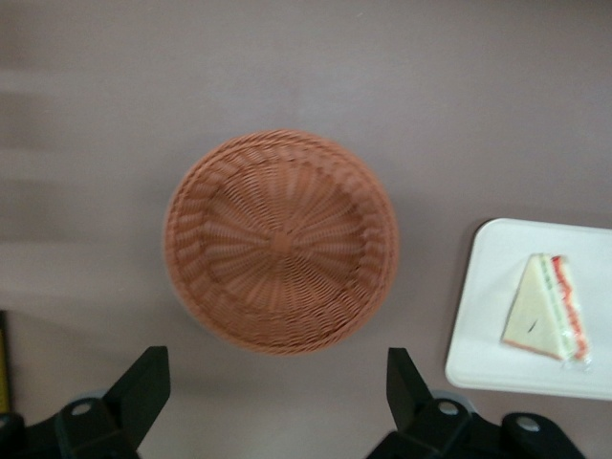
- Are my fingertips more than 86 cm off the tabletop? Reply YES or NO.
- NO
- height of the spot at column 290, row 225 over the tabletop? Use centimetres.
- approximately 1.5 cm
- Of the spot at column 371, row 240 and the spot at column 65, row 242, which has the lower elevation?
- the spot at column 65, row 242
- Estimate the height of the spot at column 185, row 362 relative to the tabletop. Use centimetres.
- approximately 0.0 cm
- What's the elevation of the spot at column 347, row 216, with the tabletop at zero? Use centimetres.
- approximately 1.6 cm
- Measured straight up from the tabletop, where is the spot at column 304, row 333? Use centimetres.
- approximately 3.8 cm
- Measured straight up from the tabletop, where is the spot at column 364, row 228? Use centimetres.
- approximately 2.0 cm
